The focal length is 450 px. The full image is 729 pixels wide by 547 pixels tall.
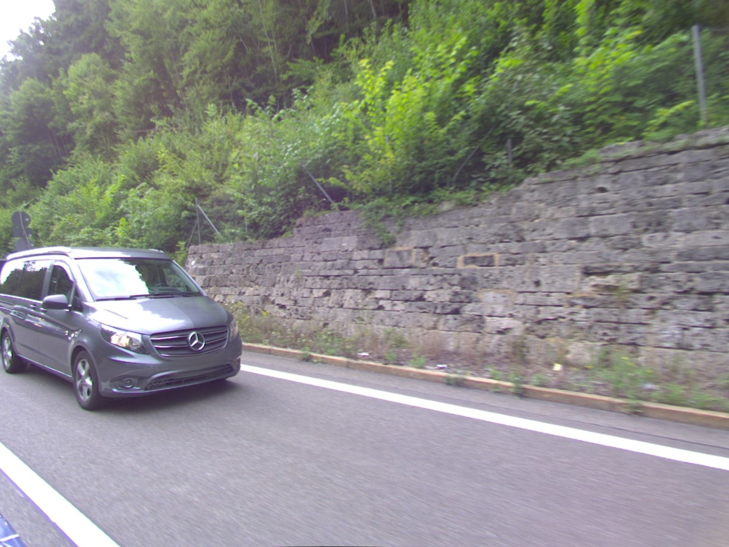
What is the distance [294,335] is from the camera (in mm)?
9131

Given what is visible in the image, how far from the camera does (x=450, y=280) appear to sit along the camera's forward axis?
7500 mm

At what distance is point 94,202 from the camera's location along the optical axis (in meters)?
19.2

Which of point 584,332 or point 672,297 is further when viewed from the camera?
point 584,332

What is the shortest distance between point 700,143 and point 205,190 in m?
12.6

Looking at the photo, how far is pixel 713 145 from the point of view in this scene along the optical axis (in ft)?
19.5

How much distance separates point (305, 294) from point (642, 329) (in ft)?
19.4

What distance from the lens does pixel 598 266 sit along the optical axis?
6.29 m

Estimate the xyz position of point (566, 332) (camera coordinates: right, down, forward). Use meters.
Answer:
(2.71, 0.77, 6.33)

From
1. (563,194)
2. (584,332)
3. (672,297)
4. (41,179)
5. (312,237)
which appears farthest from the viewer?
(41,179)

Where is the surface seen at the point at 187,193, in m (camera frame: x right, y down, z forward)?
(-5.54, -2.44, 13.79)

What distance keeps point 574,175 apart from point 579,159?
0.36m

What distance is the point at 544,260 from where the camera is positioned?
22.0 ft

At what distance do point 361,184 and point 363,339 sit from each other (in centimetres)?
410

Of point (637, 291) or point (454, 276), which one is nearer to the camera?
point (637, 291)

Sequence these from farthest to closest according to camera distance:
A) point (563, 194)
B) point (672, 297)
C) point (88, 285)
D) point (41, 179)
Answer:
point (41, 179) > point (88, 285) > point (563, 194) > point (672, 297)

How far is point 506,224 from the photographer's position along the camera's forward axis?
7.25 metres

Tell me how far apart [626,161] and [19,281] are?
8950 millimetres

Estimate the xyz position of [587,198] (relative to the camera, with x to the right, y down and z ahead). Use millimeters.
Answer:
(3113, -1024, 6594)

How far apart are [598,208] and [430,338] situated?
2950 millimetres

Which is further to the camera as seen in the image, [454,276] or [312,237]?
[312,237]

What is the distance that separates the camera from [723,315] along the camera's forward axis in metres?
5.42

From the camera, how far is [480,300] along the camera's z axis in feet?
23.5
